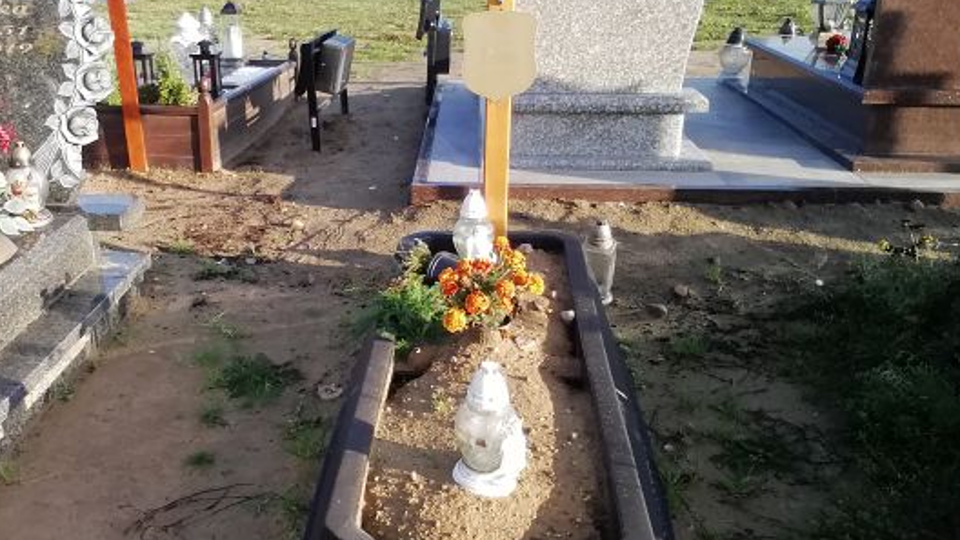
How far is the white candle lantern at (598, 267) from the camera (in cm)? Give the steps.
Edges: (603, 219), (603, 304)
Actual span ≈ 31.7 cm
Apparent span = 304 - 219 = 85 px
Focal length ≈ 940 px
Distance from the camera = focal length · actual span / apparent span = 940 · 31.7 / 85 = 350.6 cm
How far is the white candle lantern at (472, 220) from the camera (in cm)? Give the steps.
Edges: (473, 188), (472, 260)
Actual span ≈ 24.9 cm
Apparent span = √((473 - 472)² + (260 - 188)²) = 72 px
Distance from the camera = focal length · actual span / apparent span = 940 · 24.9 / 72 = 325.1 cm
